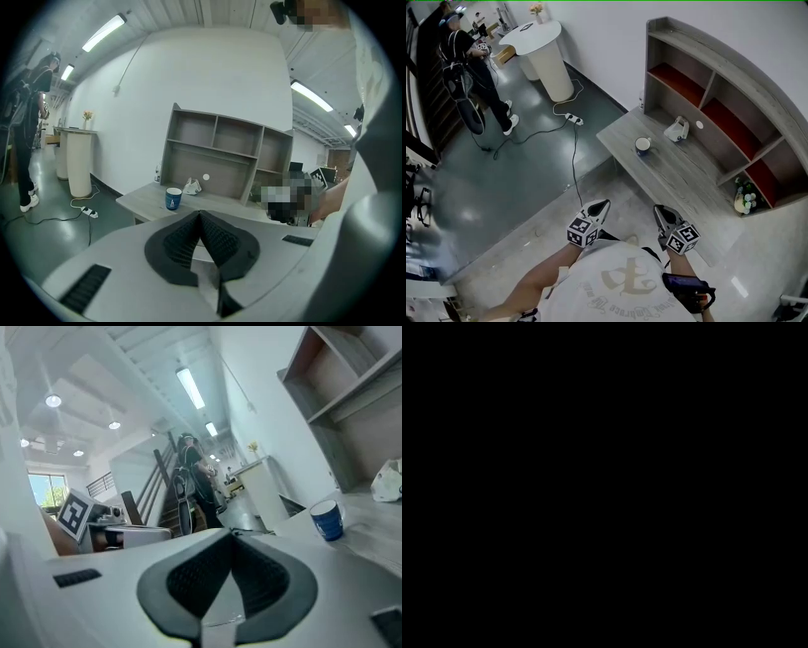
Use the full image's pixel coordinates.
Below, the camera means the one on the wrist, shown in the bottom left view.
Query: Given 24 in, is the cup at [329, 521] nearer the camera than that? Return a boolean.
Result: true
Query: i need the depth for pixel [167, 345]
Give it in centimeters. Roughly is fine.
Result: 151 cm
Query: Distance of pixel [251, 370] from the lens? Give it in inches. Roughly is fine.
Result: 40 in
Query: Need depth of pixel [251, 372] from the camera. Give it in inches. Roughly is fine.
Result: 41 in
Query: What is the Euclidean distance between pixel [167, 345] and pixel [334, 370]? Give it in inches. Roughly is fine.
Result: 86 in
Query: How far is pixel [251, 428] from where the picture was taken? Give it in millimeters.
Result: 2026 mm
